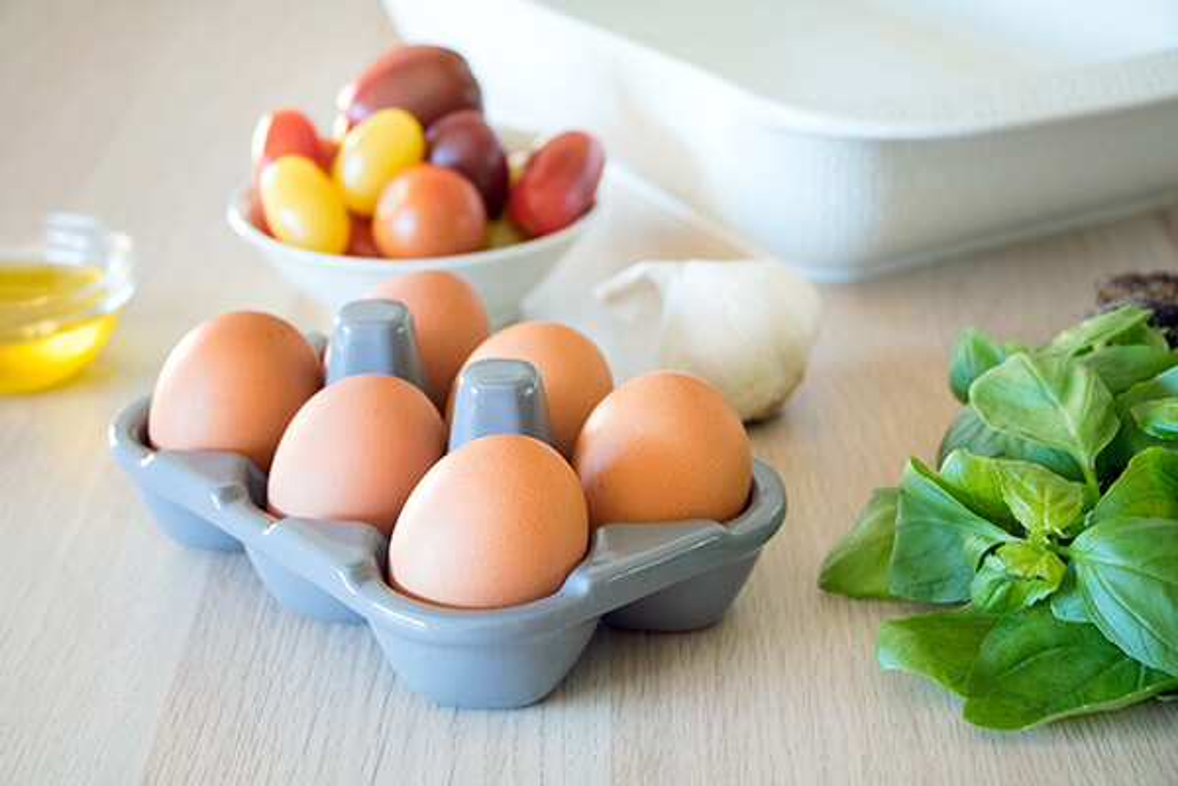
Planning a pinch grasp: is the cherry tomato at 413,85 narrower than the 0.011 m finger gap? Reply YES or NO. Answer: NO
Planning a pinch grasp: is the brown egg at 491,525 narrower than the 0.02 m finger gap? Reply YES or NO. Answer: NO
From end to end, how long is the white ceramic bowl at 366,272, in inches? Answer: 3.8 in
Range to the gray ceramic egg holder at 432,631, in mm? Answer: 442 mm
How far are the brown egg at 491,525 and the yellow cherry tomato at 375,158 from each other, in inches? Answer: 7.5 in
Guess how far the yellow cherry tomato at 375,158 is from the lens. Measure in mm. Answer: 602 mm
